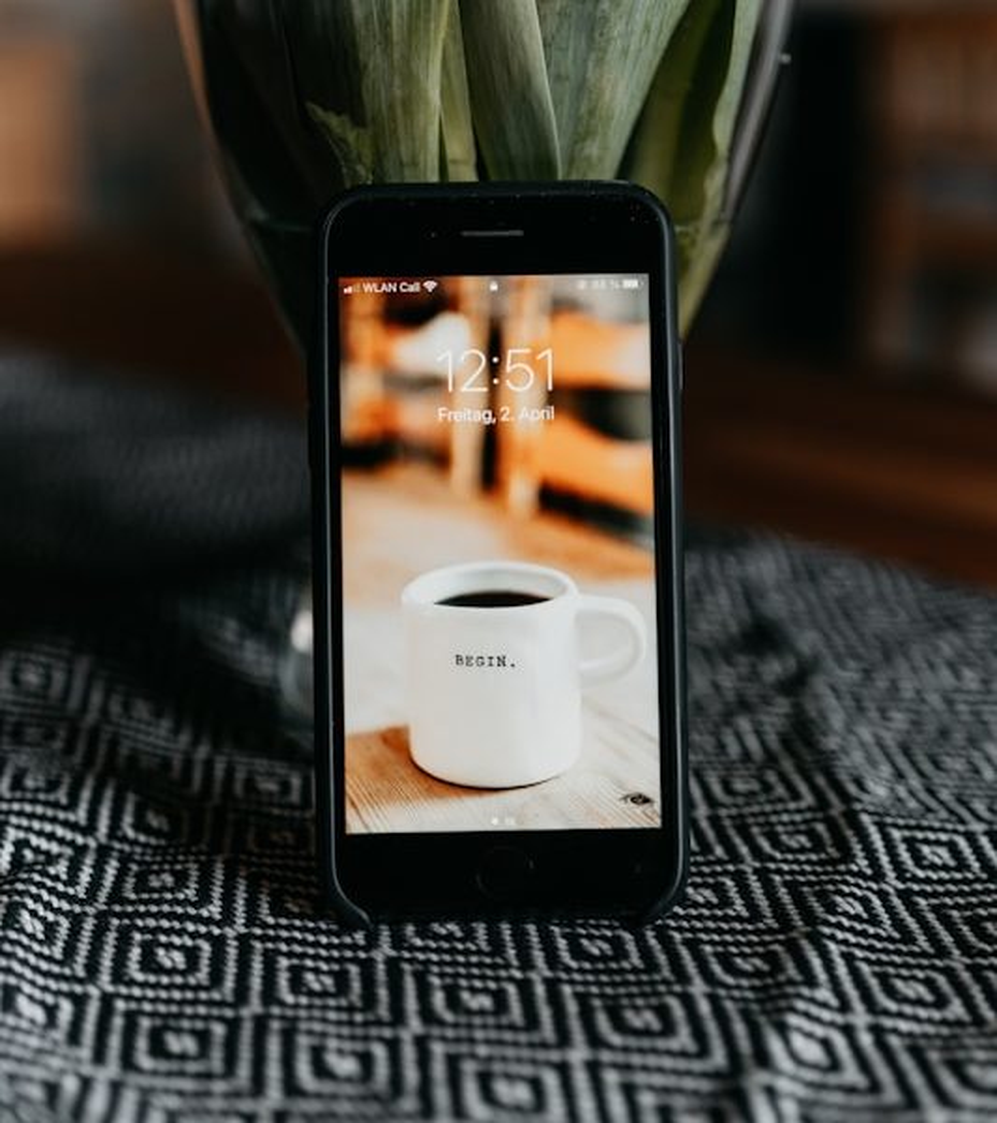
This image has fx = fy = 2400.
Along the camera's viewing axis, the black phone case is 45.2 cm out.
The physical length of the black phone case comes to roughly 13.7 cm.
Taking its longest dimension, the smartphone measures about 13.8 cm.
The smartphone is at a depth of 46.5 cm.
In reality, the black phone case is 6.9 cm wide.
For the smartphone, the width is 6.8 cm.
